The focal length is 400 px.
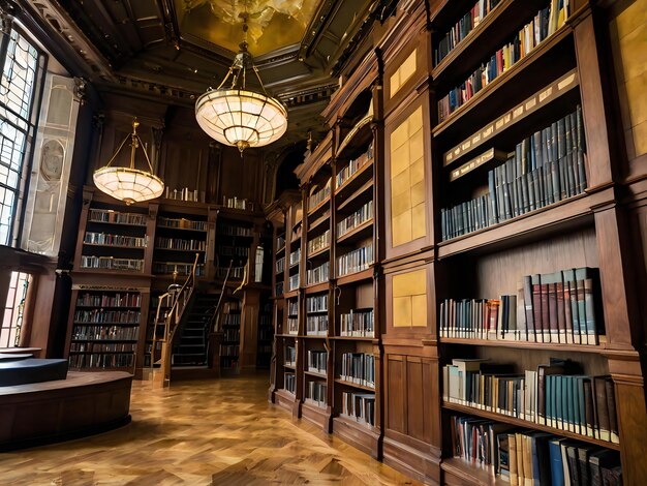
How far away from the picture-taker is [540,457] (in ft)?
6.41

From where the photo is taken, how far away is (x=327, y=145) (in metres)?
5.13

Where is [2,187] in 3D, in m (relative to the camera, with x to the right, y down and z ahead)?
(-5.78, -1.00, 7.24)

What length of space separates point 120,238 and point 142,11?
470cm

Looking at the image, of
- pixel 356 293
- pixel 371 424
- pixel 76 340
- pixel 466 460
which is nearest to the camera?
pixel 466 460

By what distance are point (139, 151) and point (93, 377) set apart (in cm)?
709

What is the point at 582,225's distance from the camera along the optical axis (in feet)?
6.79

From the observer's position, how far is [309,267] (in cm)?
577

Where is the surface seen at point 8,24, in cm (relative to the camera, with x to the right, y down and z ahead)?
(-514, -357, 657)

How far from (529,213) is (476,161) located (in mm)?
705

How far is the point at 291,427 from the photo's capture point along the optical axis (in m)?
4.31

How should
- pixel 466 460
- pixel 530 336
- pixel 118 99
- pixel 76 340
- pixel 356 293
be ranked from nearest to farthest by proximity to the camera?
1. pixel 530 336
2. pixel 466 460
3. pixel 356 293
4. pixel 76 340
5. pixel 118 99

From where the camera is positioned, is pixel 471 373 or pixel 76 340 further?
pixel 76 340

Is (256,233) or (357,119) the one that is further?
(256,233)

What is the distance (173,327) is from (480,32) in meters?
7.53

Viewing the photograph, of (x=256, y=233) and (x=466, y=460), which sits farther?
(x=256, y=233)

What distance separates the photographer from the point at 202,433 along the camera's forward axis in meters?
3.88

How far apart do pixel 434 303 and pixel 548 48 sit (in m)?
1.64

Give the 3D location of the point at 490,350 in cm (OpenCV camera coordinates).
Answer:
(111, 71, 267)

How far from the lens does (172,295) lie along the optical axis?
8.73 m

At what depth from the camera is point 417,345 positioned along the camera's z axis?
9.68 ft

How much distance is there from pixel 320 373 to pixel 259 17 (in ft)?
26.0

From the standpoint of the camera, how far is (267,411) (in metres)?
5.19
